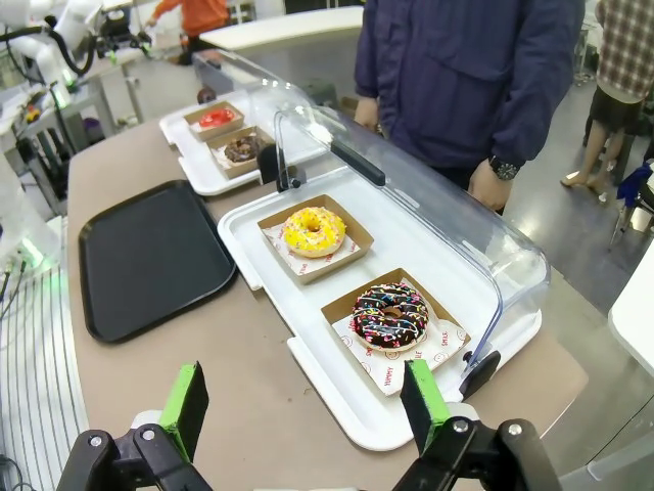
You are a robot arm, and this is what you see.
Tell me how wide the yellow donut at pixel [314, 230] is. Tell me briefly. 3.5 in or so.
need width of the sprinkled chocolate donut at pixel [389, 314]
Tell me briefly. roughly 3.5 in
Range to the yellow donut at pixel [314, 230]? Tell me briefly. Approximately 22.7 in.
